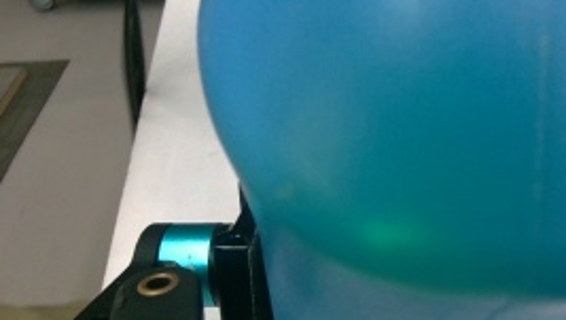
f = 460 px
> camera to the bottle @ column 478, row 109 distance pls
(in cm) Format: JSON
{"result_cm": 4.0}
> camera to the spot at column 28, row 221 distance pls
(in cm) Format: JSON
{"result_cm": 103.8}
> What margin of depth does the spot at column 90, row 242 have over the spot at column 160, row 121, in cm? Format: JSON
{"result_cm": 60.0}
